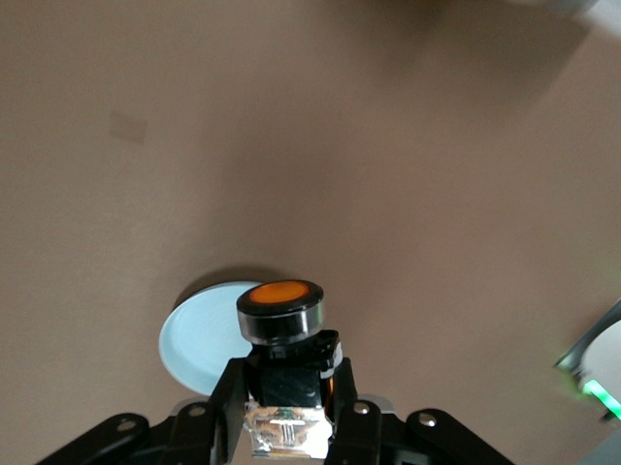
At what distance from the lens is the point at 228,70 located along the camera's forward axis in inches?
12.45

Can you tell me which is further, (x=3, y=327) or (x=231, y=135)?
(x=3, y=327)

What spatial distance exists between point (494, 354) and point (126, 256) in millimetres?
498

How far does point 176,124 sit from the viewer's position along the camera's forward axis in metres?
0.33

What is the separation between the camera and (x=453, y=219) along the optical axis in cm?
41.4

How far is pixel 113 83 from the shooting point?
0.31 m

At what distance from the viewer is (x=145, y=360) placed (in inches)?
18.34

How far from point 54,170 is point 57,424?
37.0cm

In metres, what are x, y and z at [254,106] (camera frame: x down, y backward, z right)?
(-0.116, -0.333, -0.052)

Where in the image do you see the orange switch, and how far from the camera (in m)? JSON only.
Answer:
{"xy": [282, 308], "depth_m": 0.145}

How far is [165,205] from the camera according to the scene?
1.210 feet

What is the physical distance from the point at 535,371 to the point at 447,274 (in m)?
0.26

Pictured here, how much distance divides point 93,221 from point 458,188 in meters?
0.37

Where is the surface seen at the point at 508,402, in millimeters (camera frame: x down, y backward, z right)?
(265, -595, 312)

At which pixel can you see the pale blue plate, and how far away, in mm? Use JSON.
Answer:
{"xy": [199, 334], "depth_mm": 452}

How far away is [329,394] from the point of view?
0.468 feet

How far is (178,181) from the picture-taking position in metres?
0.36

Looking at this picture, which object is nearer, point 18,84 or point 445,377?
point 18,84

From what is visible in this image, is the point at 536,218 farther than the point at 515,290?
No
